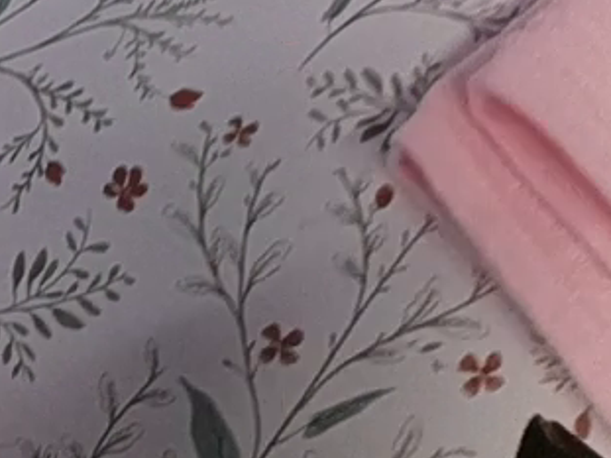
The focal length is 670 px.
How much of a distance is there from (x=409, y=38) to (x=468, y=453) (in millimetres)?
142

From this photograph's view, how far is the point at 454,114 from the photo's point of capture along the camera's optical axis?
0.20 metres

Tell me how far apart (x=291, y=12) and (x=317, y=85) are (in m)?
0.03

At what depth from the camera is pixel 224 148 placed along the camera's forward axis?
0.23 meters

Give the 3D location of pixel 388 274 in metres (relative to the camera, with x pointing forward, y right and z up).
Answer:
(0.210, 0.026, -0.014)

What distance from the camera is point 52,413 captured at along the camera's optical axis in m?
0.21

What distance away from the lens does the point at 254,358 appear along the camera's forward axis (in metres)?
0.21

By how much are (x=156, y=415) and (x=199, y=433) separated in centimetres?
1.5

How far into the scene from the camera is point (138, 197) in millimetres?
230

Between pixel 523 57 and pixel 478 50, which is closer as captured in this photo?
pixel 523 57

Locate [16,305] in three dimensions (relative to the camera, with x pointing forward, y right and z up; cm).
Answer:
(22.5, -10.3, -3.0)

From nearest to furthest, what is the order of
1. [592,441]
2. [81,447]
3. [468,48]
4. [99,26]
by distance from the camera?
1. [592,441]
2. [81,447]
3. [468,48]
4. [99,26]

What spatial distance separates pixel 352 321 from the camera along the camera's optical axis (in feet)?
0.68

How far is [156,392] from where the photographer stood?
0.687 ft

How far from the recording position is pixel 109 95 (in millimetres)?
245

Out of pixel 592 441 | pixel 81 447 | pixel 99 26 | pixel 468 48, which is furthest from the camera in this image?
pixel 99 26

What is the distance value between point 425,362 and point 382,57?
0.11m

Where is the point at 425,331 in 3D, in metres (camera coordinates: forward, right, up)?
(0.203, 0.037, -0.032)

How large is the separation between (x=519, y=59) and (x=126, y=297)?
14.8 centimetres

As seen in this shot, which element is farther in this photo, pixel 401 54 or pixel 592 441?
pixel 401 54

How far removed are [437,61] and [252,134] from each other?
0.07m

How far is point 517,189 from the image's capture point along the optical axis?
199 millimetres

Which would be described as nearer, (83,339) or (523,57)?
(523,57)
